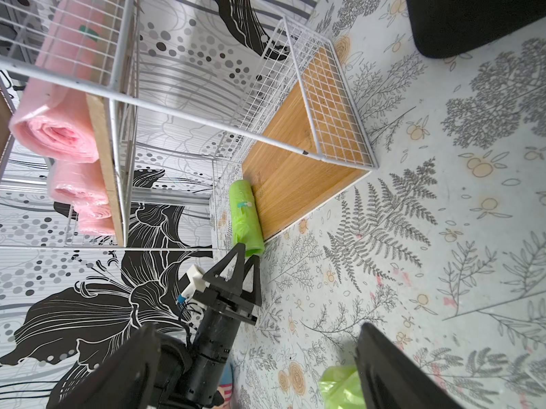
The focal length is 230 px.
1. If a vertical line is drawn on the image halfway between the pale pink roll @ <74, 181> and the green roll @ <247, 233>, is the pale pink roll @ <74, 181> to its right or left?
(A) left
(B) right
(A)
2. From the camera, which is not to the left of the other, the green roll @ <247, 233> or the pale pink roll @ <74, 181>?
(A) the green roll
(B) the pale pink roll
(A)
